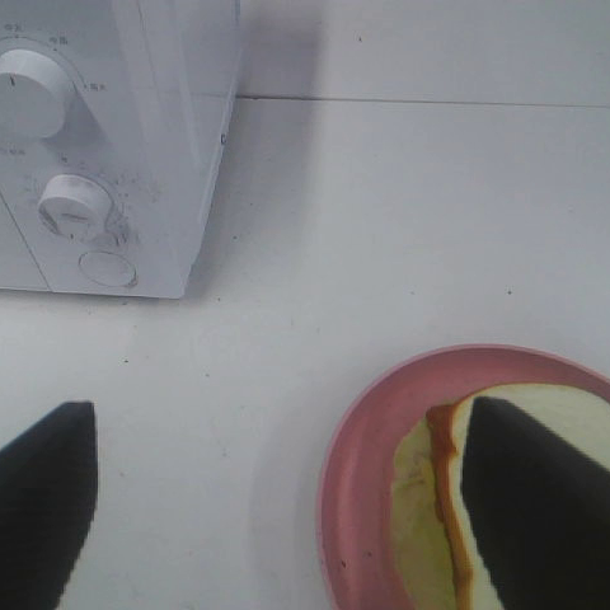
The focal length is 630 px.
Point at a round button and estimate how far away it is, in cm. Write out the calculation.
Position in the image: (28, 92)
Opposite edges: (14, 131), (42, 54)
Size in pixels = √((42 − 14)² + (131 − 54)²) = 82 px
True size ≈ 3.9 cm
Depth = focal length × true size / size in pixels = 630 × 3.9 / 82 = 30.0 cm
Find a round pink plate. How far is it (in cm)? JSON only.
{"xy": [361, 577], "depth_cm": 32.2}
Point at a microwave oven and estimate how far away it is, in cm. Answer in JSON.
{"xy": [50, 132], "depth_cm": 30.1}
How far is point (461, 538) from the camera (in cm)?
29.3
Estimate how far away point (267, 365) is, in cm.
40.9
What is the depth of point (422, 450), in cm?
34.0
